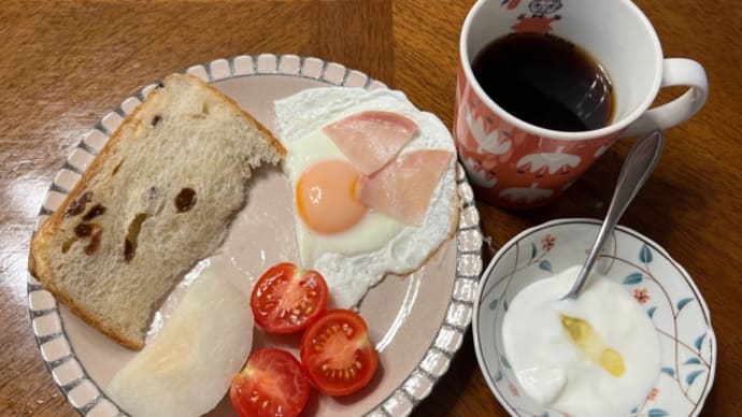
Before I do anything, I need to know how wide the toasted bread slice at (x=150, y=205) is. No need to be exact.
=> around 69 millimetres
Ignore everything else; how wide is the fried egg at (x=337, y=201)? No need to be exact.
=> around 92 millimetres
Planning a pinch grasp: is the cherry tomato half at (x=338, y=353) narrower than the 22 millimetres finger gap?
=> no
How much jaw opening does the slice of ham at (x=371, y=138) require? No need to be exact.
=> around 29 millimetres
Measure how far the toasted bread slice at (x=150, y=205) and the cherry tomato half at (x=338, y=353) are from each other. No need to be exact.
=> around 112 millimetres
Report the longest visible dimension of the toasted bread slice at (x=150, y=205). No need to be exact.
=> around 121 millimetres
